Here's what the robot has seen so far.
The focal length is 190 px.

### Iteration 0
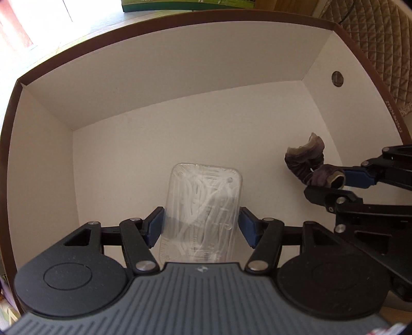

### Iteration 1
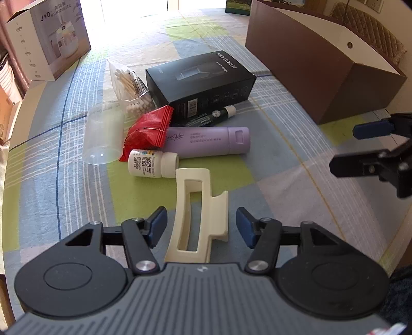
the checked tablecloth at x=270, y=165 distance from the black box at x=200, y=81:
12.4 centimeters.
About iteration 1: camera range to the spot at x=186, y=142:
19.2 centimeters.
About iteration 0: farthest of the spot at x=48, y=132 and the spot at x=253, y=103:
The spot at x=253, y=103.
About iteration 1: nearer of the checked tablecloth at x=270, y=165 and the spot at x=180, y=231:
The spot at x=180, y=231.
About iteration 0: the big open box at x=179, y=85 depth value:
19.4 centimeters.
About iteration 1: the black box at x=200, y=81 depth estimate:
21.1 centimeters.
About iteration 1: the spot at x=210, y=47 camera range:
33.5 centimeters.
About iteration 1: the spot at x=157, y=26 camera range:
39.5 centimeters.
